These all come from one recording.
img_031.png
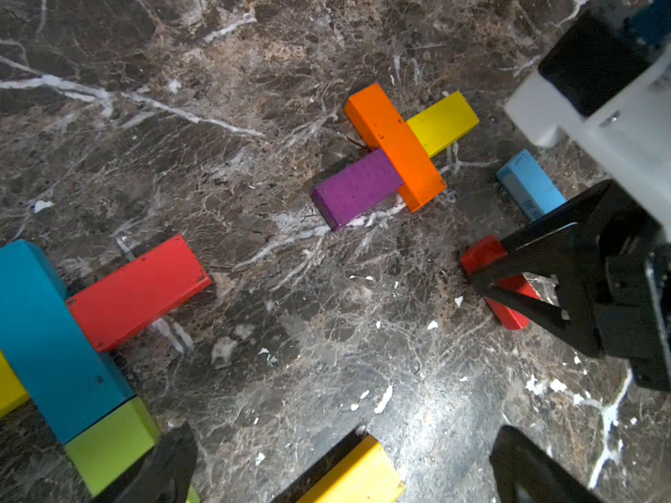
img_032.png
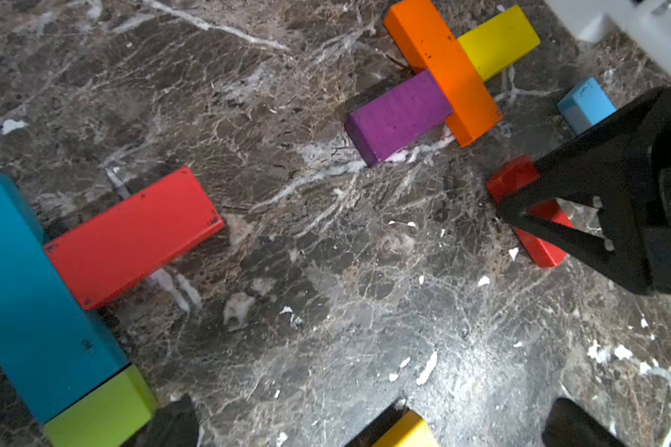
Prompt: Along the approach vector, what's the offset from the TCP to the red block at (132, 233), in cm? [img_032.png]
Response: 6.6 cm

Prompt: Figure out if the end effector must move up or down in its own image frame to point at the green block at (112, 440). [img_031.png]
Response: down

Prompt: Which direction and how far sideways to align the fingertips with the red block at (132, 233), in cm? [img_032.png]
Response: left: 9.6 cm

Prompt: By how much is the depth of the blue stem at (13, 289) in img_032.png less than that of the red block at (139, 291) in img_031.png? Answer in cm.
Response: 2.5 cm

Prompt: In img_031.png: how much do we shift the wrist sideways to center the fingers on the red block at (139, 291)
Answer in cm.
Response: left: 10.2 cm

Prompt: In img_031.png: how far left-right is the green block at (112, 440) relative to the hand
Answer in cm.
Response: left: 10.5 cm

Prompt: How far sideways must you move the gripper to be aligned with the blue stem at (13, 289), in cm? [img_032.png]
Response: left: 13.0 cm

